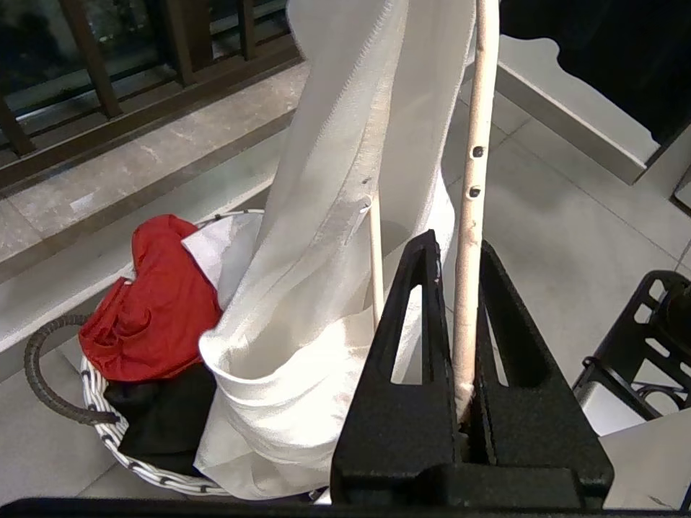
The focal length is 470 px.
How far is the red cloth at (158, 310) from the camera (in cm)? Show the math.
Actual size: about 16.7 cm
Opposite edges: (120, 380), (190, 255)
Size in the image = sqrt((190 - 120)^2 + (380 - 255)^2) = 143 px
Distance from the camera = focal length * actual size / size in the image = 470 * 16.7 / 143 = 54.9 cm
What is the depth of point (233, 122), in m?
0.840
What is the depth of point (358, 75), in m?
0.133
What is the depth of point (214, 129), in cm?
82.3
